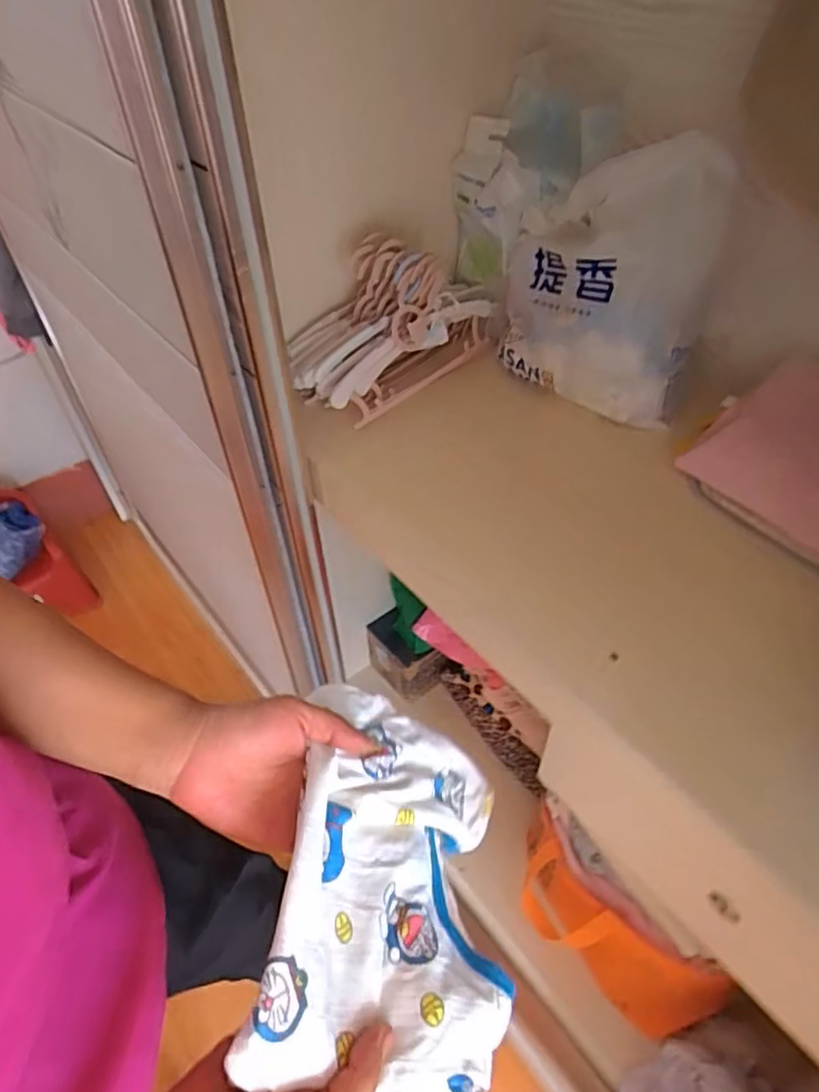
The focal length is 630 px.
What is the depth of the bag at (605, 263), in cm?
71.6
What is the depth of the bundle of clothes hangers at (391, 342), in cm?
80.1
